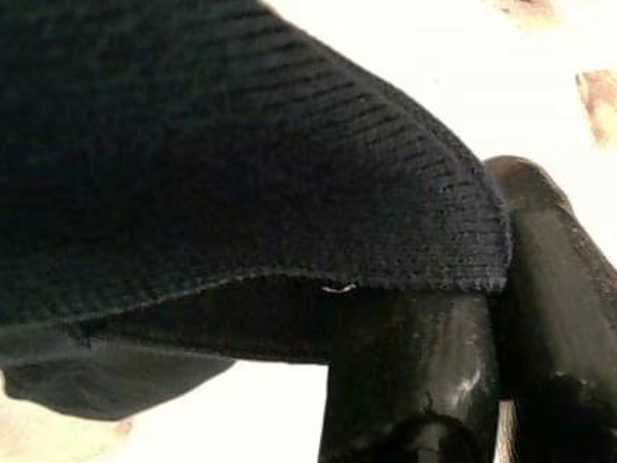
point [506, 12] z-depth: 111cm
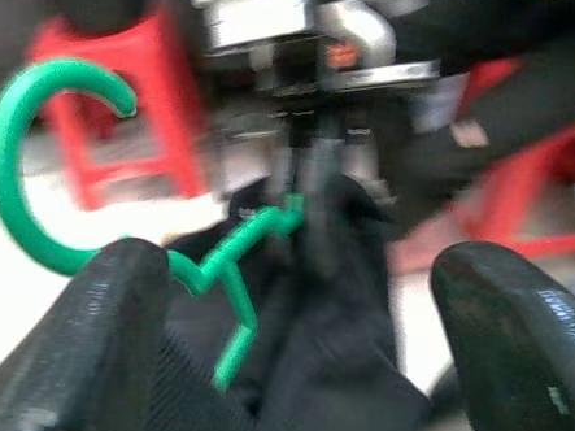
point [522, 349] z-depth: 7cm
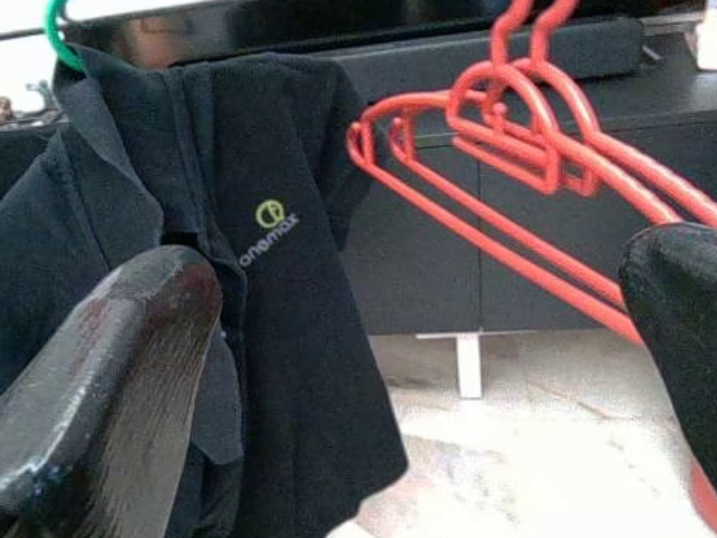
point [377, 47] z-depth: 91cm
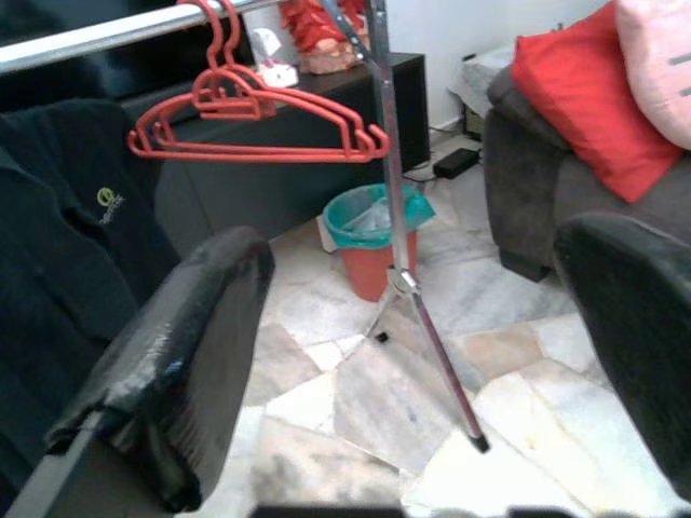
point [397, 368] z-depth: 104cm
